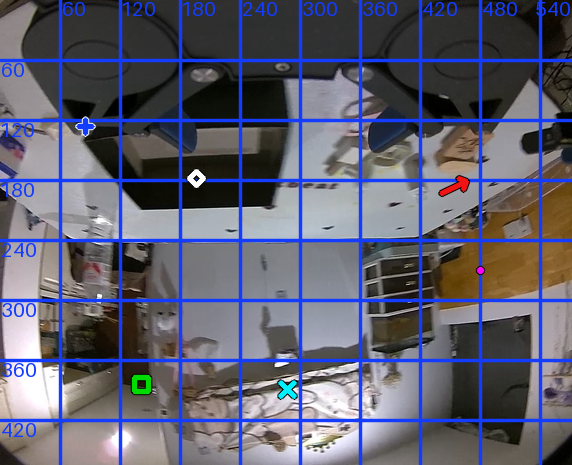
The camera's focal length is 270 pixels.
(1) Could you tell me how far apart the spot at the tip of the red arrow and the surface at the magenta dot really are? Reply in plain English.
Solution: From the spot at the tip of the red arrow to the surface at the magenta dot it is 987 mm.
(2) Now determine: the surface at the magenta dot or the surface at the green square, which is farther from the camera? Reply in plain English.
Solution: Of the two, the surface at the magenta dot and the surface at the green square, the farther is the surface at the green square.
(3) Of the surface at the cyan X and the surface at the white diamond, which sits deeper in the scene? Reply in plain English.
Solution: From the camera's viewpoint, the farther of the surface at the cyan X and the surface at the white diamond is the surface at the cyan X.
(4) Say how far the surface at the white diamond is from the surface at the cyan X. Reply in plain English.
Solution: Taking depth into account, the surface at the white diamond and the surface at the cyan X are 1141 mm apart.
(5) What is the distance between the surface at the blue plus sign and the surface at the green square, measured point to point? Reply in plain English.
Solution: Measured point to point, the surface at the blue plus sign and the surface at the green square are 3644 mm apart.
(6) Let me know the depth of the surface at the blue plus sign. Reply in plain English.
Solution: The scene depth at the surface at the blue plus sign is 69 mm.
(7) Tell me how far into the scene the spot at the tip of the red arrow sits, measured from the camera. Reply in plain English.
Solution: Measured from the camera, the spot at the tip of the red arrow is 464 mm away.
